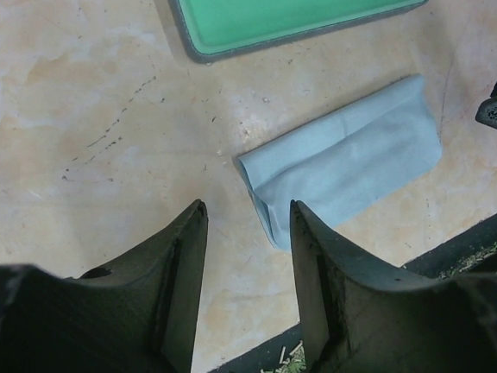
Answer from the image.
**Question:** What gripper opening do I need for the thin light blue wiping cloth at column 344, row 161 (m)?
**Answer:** 0.065 m

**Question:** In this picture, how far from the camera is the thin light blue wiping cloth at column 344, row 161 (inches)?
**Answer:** 8.2 in

